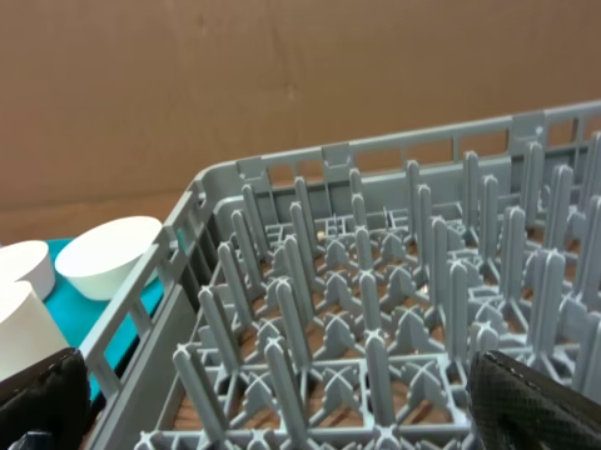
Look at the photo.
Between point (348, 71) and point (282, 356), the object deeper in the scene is point (348, 71).
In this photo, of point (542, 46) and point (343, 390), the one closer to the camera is point (343, 390).
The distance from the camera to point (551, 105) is 52.2 cm.
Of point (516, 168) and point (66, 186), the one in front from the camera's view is point (516, 168).
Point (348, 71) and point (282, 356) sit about 43.4 cm from each other.
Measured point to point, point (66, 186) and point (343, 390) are 68.6 cm apart.
